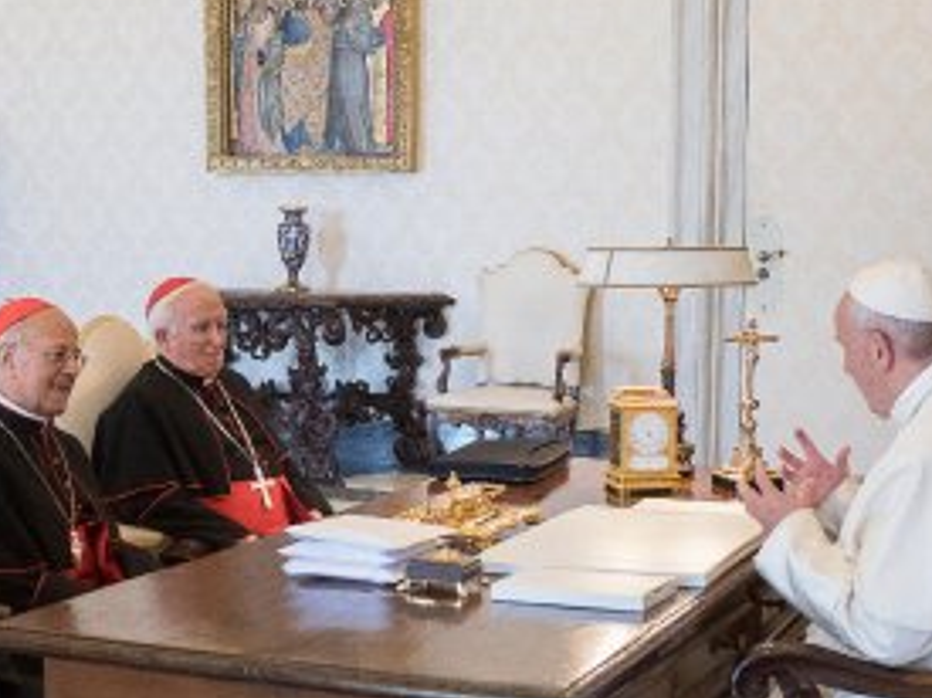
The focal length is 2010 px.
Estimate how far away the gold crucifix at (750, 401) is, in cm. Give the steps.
Edges: (755, 317), (734, 486)
Real size ≈ 39.0 cm
Apparent size = √((755 - 734)² + (486 - 317)²) = 170 px
Depth = focal length × real size / apparent size = 2010 × 39.0 / 170 = 461.1 cm
